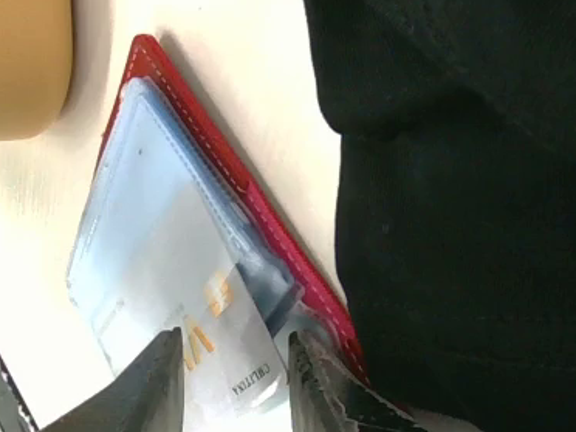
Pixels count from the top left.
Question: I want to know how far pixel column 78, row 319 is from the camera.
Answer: ~10.1 inches

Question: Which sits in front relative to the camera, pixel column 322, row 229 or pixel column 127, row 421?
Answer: Pixel column 127, row 421

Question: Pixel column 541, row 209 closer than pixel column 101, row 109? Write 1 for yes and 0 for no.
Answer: 1

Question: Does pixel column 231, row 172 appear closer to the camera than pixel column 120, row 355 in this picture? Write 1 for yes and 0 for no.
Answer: 1

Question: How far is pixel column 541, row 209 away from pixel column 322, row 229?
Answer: ~2.2 inches

